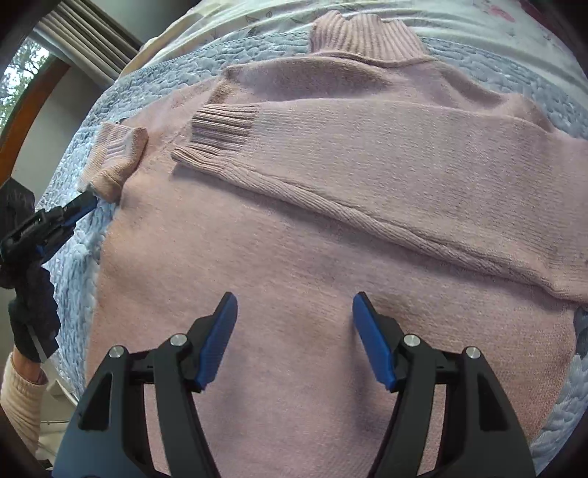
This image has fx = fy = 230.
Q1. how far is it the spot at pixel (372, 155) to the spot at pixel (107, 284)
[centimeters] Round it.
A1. 28 cm

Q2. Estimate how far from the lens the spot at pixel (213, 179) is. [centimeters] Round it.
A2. 18 cm

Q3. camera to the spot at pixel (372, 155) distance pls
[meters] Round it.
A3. 0.15 m

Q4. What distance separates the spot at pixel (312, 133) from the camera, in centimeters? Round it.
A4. 17 cm

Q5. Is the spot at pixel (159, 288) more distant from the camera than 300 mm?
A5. Nope

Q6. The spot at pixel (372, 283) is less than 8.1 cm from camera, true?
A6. Nope

